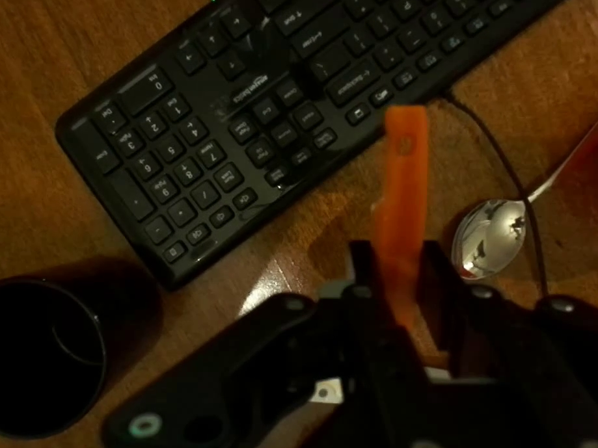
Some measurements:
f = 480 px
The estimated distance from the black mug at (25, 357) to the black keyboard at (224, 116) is 191 mm.
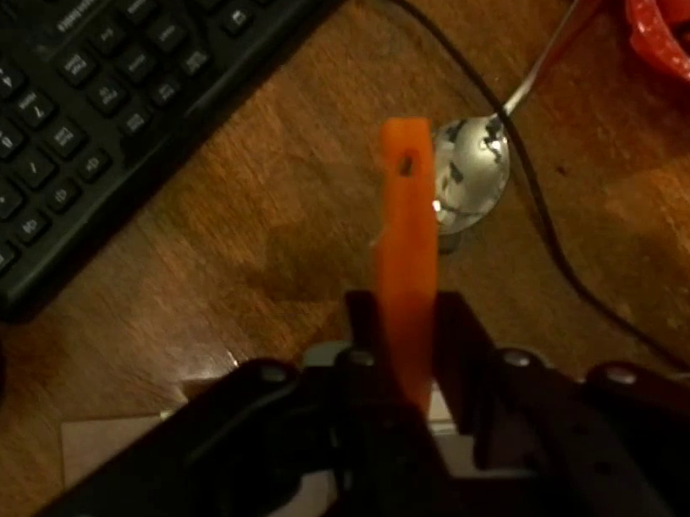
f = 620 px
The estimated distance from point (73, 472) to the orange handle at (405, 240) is 182 mm.
